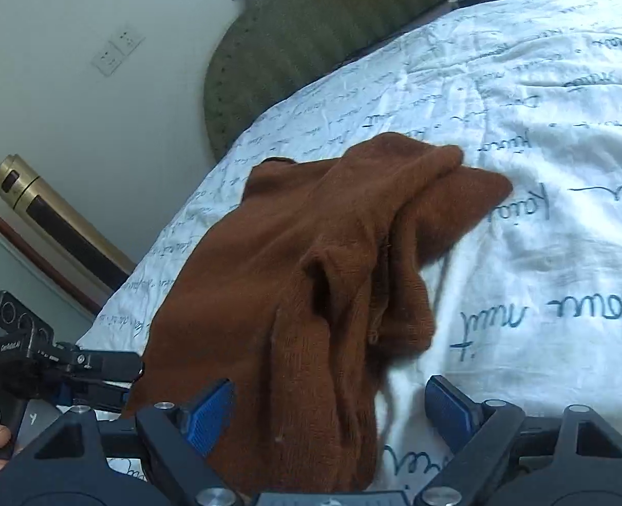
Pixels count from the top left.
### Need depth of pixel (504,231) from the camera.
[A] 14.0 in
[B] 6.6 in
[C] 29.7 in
B

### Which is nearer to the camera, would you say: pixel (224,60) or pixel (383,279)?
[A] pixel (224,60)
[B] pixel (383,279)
B

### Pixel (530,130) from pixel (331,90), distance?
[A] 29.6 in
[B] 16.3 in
B

